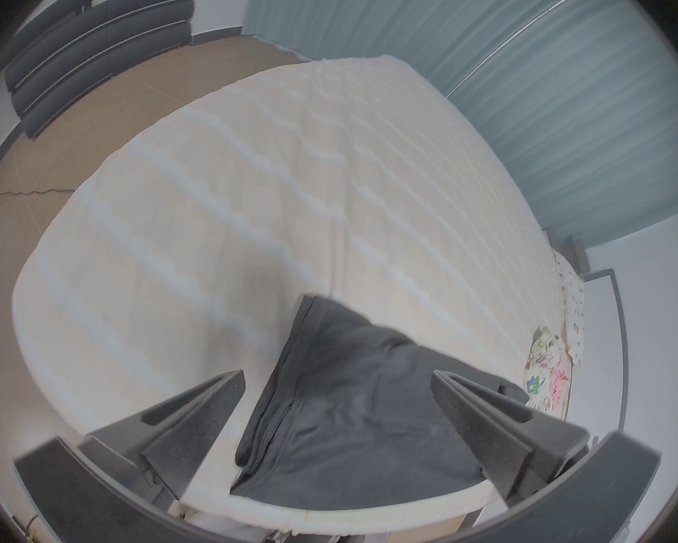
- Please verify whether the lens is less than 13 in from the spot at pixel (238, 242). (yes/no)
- Yes.
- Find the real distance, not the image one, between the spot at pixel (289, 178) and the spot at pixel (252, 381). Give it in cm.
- Looks like 20.7 cm.
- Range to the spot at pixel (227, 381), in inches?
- Maybe 2.8 in.
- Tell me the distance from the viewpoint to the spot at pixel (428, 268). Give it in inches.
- Somewhere near 10.8 in.
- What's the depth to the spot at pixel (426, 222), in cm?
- 30.4 cm from the camera.
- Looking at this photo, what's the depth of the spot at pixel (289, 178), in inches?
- That's 8.3 in.
